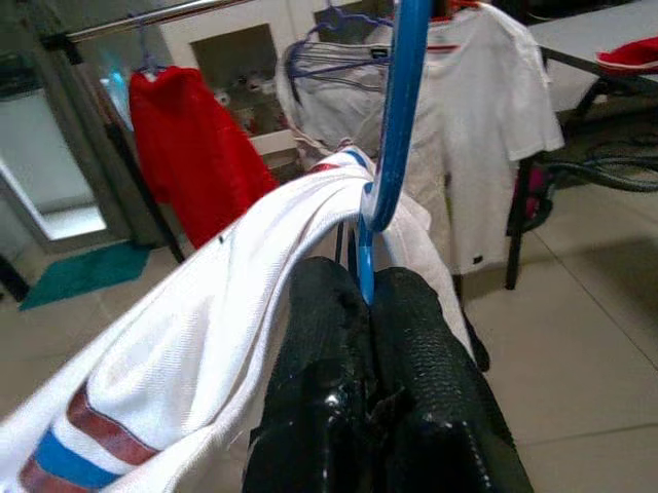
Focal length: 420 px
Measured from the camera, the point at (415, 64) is 61mm away.
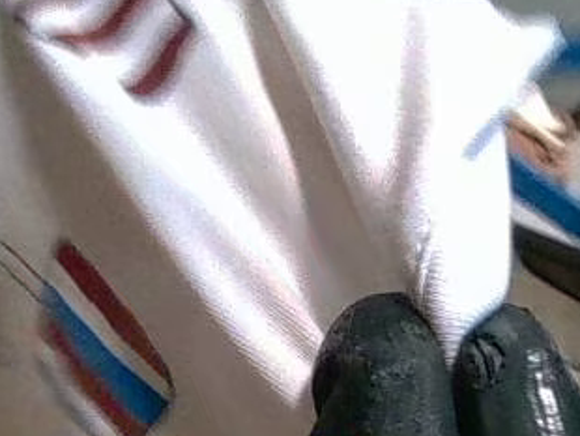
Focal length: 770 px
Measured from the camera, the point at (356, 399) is 68mm away.
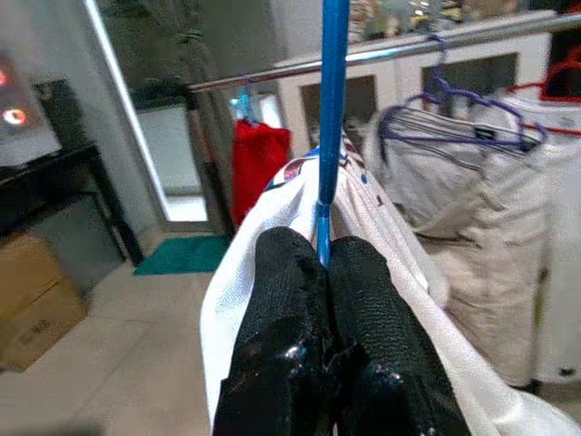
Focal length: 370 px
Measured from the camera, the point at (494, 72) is 884mm away.
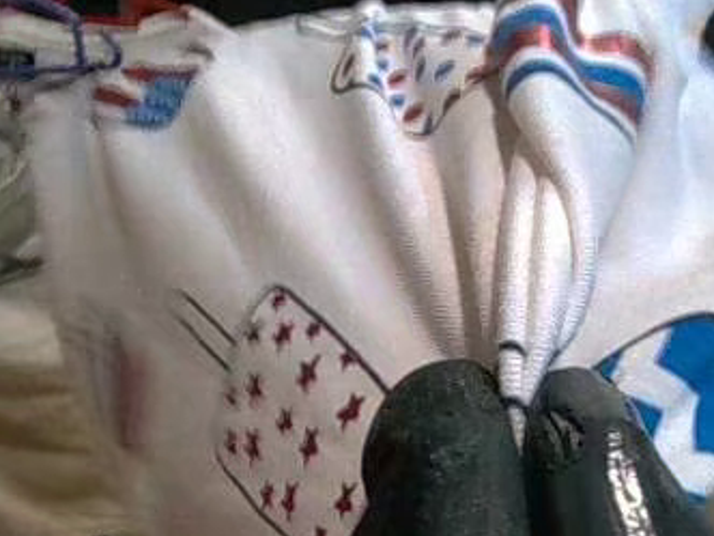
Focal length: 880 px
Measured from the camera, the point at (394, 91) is 155mm away.
